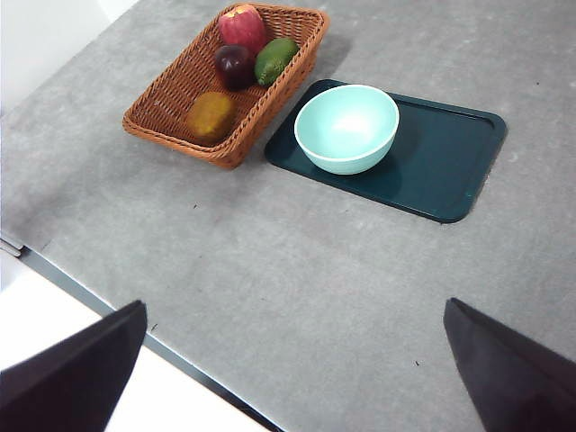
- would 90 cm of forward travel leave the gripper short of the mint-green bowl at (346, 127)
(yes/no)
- No
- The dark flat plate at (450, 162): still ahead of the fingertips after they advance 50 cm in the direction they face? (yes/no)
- No
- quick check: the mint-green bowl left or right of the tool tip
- Right
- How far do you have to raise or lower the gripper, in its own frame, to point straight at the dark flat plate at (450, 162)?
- Down: 4.1 cm
